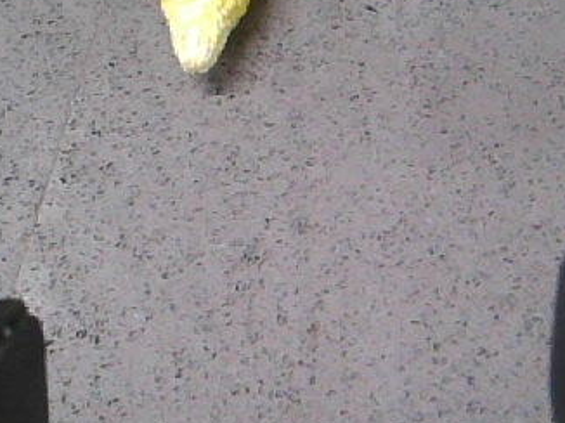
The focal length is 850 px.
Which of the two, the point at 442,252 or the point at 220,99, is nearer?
the point at 442,252

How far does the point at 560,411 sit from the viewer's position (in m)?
0.12

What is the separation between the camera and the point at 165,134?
0.34m

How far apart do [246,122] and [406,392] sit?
125 mm

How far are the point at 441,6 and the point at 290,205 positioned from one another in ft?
0.40

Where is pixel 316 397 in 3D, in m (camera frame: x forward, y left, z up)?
(0.285, -0.011, -0.060)

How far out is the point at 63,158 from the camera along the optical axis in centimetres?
34.1

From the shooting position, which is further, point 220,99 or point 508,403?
point 220,99

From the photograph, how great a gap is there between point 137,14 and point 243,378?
7.03 inches

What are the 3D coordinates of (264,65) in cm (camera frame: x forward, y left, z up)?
(36.1, 0.8, 6.3)

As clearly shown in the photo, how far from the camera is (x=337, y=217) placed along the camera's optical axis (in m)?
0.32

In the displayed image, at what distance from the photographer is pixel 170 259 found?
1.032 feet

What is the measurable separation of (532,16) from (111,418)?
23.7 centimetres

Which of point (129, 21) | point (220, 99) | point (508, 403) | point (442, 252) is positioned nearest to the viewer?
point (508, 403)

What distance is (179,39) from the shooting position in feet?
1.10

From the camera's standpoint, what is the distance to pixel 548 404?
0.916ft

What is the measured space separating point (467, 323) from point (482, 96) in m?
0.10

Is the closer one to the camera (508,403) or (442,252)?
(508,403)

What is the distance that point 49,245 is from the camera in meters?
0.32

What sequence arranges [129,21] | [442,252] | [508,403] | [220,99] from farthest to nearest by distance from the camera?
[129,21] → [220,99] → [442,252] → [508,403]

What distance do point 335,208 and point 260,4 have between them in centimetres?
11.4

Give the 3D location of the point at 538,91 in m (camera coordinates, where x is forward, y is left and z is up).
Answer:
(0.344, -0.104, 0.049)

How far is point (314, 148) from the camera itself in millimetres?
336
